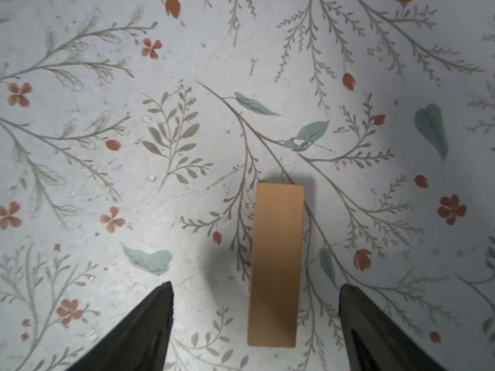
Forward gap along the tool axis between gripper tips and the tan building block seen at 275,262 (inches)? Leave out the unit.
0.5
